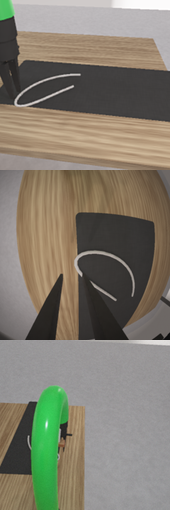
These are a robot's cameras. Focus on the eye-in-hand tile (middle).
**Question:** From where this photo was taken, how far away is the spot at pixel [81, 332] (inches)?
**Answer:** 9.3 in

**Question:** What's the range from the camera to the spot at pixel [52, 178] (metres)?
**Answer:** 0.110 m

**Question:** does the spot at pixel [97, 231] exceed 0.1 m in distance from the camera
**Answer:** yes

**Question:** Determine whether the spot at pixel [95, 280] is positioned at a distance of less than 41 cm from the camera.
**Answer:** yes

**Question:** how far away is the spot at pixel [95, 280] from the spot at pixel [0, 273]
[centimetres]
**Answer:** 149.0 cm

